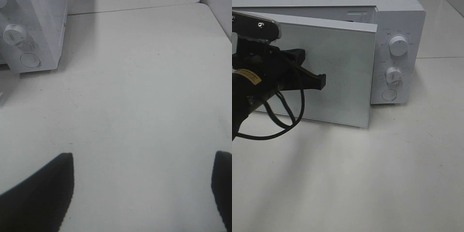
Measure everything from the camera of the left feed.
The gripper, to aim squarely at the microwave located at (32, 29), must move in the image up.
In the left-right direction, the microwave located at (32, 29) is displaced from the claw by 190 millimeters to the left.
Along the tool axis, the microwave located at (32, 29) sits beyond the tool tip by 358 millimeters.
